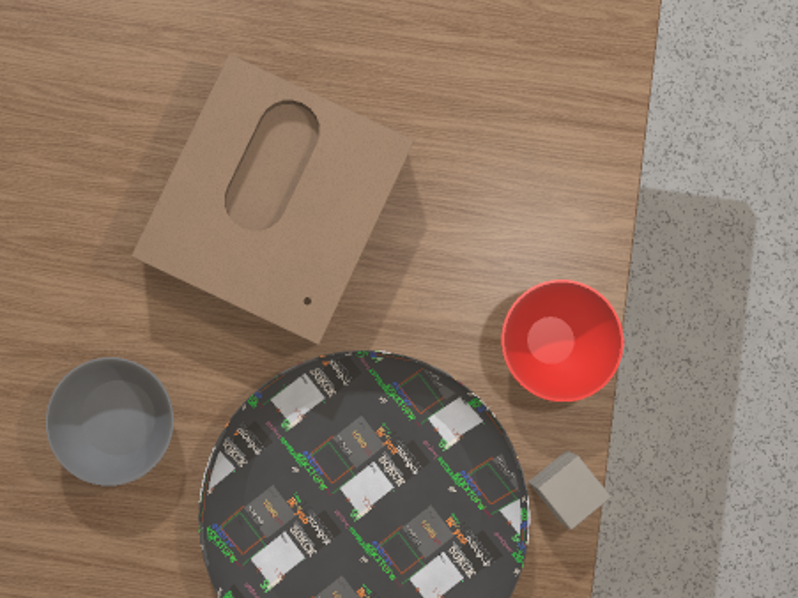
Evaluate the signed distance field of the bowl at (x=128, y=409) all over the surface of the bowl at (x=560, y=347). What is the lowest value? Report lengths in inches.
Approx. 10.8 in
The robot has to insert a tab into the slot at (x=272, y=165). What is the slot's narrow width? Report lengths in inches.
Approx. 2.0 in
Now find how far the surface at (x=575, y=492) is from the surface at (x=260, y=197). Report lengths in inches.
Approx. 13.8 in
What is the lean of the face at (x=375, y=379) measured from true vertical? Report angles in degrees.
Approx. 56°
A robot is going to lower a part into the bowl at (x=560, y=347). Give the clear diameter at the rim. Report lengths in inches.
Approx. 3.8 in
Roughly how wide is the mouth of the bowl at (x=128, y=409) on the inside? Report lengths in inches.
Approx. 4.0 in
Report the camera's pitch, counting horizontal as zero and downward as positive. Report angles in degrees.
Approx. 85°
